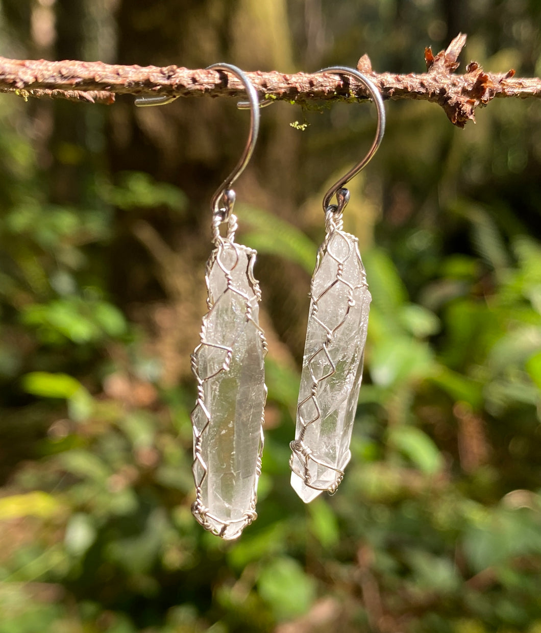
1. the depth at the metal loop at top of pendant near (226, 189), in centimetres?
About 7.7 cm
2. the depth at the quartz earring near (229, 367), in centimetres?
About 8.3 cm
3. distance the quartz earring near (229, 367) and the metal loop at top of pendant near (226, 189)
[centimetres]
About 2.2 cm
4. How long is the quartz earring near (229, 367) in reality, in centimetres?
About 6.1 cm
